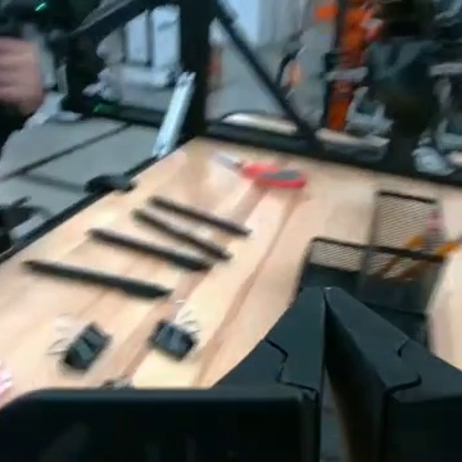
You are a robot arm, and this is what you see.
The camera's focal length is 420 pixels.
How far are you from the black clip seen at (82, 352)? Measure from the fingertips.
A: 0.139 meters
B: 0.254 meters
B: 0.254 meters
